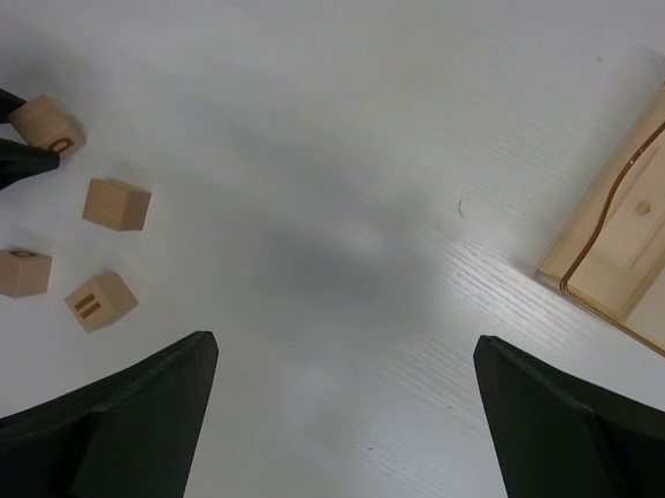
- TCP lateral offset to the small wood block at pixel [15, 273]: left: 24.0 cm
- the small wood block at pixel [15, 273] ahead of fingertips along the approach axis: 14.0 cm
